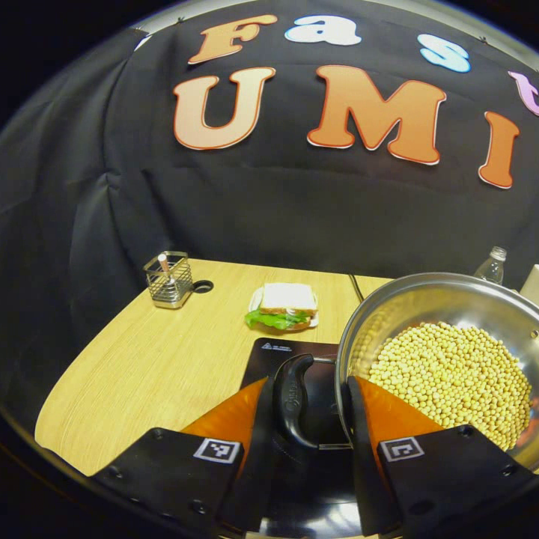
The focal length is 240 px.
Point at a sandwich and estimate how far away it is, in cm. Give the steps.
Position in the image: (285, 311)
Edge pixels: (256, 306), (317, 306)
Span in pixels = 317 - 256 = 61 px
Actual span ≈ 11.1 cm
Depth = focal length * actual span / span in pixels = 240 * 11.1 / 61 = 43.7 cm
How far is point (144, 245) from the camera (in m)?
0.649
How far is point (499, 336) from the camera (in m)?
0.203
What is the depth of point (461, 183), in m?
0.491
